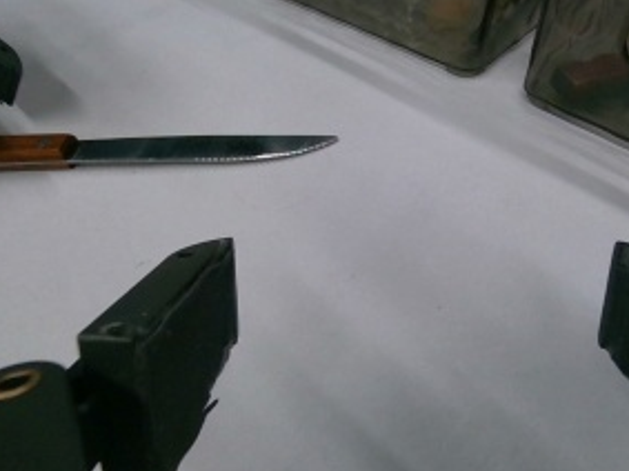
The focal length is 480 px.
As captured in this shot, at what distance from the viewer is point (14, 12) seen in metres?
0.309

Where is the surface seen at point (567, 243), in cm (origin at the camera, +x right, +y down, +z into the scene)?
(8.3, 0.3, 15.0)

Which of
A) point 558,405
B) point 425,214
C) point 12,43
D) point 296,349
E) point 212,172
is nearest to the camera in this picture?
point 558,405

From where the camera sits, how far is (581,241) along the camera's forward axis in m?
0.150

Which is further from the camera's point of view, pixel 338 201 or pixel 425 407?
pixel 338 201

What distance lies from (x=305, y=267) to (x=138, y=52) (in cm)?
17.1

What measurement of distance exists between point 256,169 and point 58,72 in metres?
0.137

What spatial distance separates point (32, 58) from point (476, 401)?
0.908 feet

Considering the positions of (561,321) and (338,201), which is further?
(338,201)

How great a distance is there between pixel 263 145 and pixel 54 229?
8.3 cm

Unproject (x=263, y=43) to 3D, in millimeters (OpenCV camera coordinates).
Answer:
(-26, -99, 251)

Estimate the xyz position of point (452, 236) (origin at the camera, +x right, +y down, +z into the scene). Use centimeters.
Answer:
(4.7, 0.0, 15.9)

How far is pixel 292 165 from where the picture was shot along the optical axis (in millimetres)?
191

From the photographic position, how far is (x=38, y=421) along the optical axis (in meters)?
0.057

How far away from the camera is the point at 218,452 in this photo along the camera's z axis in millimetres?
128

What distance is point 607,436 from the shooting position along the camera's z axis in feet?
0.372

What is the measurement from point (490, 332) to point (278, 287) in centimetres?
6.7

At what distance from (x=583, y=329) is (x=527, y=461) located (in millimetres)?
42

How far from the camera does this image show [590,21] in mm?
155

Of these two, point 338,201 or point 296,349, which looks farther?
point 338,201

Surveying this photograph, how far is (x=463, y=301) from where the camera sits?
14.3 cm

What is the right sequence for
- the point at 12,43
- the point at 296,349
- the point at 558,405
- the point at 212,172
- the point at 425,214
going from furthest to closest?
the point at 12,43
the point at 212,172
the point at 425,214
the point at 296,349
the point at 558,405

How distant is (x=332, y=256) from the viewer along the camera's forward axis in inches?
6.35
